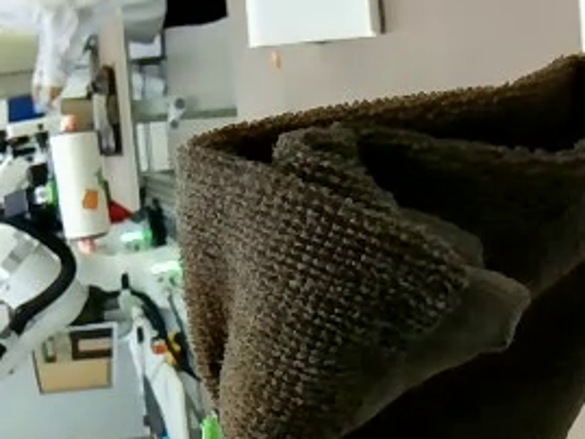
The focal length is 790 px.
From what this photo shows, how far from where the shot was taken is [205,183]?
0.120 meters

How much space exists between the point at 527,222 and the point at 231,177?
0.045m

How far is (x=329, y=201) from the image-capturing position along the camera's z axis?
105 millimetres

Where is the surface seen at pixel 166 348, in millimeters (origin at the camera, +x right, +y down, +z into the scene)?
(-406, 419, 2528)

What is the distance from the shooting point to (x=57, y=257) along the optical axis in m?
1.051

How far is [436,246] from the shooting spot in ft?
0.341

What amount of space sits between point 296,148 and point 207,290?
3.0cm

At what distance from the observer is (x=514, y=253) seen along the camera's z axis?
120 millimetres

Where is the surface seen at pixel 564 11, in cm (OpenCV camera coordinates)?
(15.0, -11.3, 41.0)

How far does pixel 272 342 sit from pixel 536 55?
378 millimetres

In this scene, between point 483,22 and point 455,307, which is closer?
point 455,307

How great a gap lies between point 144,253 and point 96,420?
380.1cm

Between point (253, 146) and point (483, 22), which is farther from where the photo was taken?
point (483, 22)

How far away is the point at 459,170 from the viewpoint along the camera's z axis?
114 millimetres

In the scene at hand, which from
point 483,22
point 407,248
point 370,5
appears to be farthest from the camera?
point 370,5

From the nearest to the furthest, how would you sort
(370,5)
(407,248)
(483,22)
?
(407,248), (483,22), (370,5)

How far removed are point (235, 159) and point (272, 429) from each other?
39mm

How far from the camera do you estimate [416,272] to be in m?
0.104

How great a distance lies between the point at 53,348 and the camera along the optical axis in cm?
308.1

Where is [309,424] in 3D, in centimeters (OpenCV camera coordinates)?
(0.3, 3.0, 11.2)

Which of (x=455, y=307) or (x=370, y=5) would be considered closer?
(x=455, y=307)

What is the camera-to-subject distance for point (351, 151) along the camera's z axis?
0.111 metres
